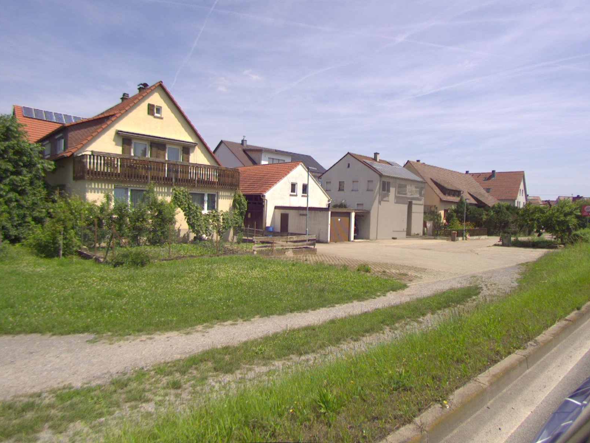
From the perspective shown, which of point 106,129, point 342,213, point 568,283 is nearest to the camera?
point 568,283

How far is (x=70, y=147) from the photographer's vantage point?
1999 centimetres

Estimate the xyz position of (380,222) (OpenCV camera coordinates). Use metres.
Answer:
(9.89, 0.05, 42.71)

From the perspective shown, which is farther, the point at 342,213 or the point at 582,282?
the point at 342,213

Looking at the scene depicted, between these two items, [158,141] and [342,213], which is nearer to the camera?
[158,141]

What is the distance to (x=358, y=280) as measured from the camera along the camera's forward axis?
10079mm

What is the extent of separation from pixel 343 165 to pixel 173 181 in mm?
28710

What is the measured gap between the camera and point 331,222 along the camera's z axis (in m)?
27.2

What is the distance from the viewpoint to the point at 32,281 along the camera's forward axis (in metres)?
8.42

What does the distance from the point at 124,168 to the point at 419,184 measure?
129 ft

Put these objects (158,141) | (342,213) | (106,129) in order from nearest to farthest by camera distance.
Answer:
(106,129) < (158,141) < (342,213)

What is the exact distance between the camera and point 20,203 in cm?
1705

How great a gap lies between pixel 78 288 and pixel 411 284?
8572mm

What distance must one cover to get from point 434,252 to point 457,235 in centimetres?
1658

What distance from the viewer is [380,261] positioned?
15.7m

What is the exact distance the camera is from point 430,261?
1653 cm

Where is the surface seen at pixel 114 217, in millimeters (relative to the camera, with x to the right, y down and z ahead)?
(-8467, -166, 16859)

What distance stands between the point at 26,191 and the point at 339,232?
1981cm

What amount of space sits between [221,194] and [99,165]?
734 cm

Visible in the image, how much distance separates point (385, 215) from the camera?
41.9m

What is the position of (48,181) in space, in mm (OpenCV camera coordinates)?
(-16075, -2479, 23330)

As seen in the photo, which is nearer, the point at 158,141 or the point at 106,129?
the point at 106,129

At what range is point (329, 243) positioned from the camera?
2639 centimetres
